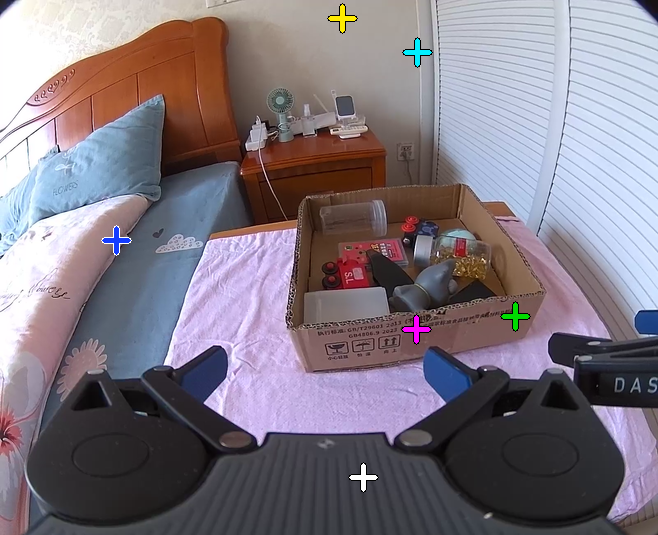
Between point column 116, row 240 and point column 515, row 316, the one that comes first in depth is point column 515, row 316.
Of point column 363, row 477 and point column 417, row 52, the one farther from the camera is point column 417, row 52.
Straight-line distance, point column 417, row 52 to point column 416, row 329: 1271 millimetres.
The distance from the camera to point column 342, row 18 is 892 millimetres.
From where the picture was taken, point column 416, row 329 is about 259 millimetres away.
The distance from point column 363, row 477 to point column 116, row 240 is 861 millimetres.
